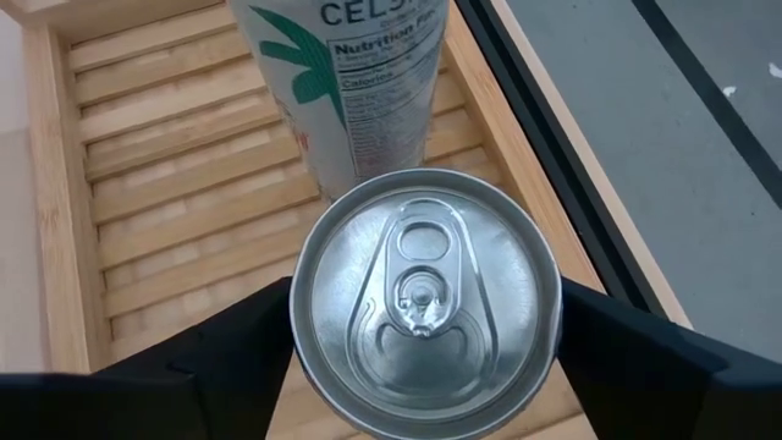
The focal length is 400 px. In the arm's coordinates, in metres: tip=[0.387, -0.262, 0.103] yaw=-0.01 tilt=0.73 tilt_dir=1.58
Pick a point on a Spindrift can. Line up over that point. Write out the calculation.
Spindrift can: pixel (428, 291)
Spot straight below the gripper: (425, 290)
Error right in the picture ≈ -0.002 m
Error up in the picture ≈ -0.006 m
Picture right, in the arm's axes = (cos(yaw), sin(yaw)) = (cos(-0.01), sin(-0.01)) = (1.000, -0.010)
Picture up, in the arm's axes = (-sin(yaw), cos(yaw)) = (0.010, 1.000)
Move = error right · picture right + error up · picture up = -0.002 · (1.000, -0.010) + (-0.006) · (0.010, 1.000) = (-0.002, -0.006) m
Target = tip + move = (0.387, -0.262) + (-0.002, -0.006) = (0.385, -0.268) m
Distance to move = √((-0.002)² + (-0.006)²) = 0.006 m
Lined up already (within 0.02 m)? 0.006 < 0.02, so yes
